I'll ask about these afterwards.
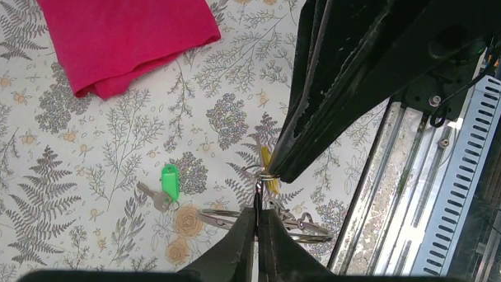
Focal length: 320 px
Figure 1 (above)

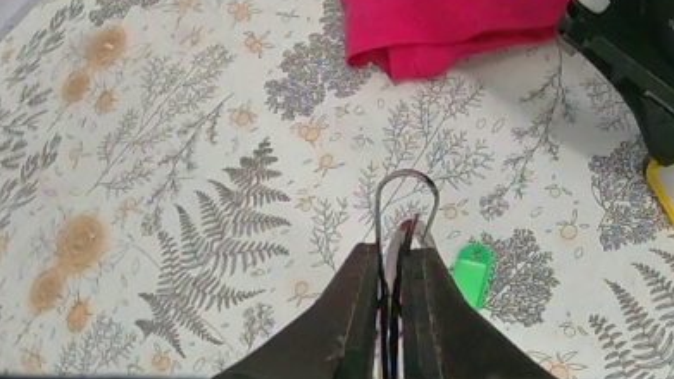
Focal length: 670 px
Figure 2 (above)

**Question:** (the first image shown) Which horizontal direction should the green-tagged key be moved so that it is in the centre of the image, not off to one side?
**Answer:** Right.

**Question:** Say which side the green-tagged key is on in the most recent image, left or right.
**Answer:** Right.

